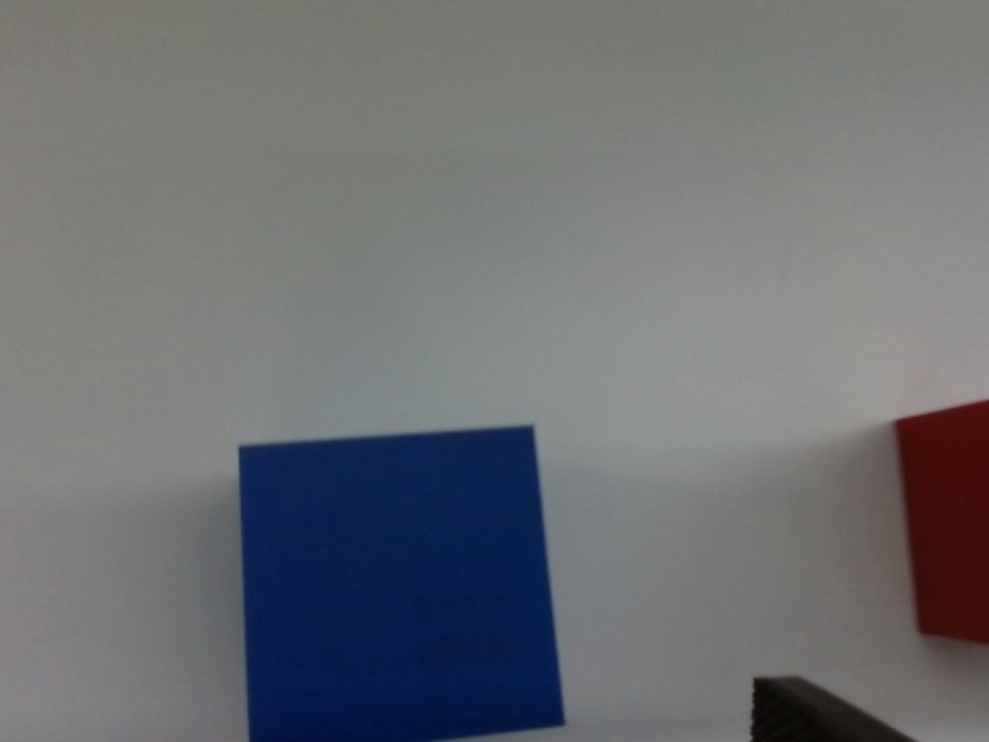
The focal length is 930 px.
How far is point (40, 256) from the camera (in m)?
0.210
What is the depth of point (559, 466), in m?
0.209
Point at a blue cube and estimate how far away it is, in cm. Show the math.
Position in the image: (394, 582)
Edges: (244, 599), (548, 579)
Size in pixels = sqrt((548 - 244)^2 + (599 - 579)^2) = 305 px
Actual size: about 4.8 cm
Depth = focal length * actual size / size in pixels = 930 * 4.8 / 305 = 14.6 cm
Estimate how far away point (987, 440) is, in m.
0.176
